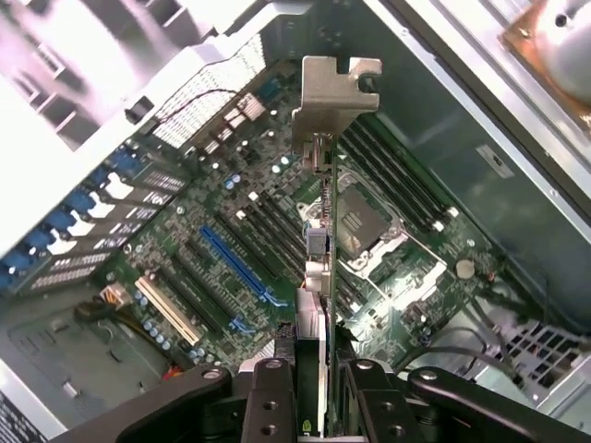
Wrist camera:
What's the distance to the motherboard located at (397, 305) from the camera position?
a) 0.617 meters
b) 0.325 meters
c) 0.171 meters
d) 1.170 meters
b
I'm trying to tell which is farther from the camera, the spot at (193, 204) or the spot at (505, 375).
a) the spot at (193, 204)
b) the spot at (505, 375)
a
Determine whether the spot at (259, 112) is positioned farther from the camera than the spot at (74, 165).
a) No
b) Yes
b
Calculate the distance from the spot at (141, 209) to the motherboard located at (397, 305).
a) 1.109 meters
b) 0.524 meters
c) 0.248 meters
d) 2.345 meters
c
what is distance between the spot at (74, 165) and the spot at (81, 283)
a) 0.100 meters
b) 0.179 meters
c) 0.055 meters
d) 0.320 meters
b
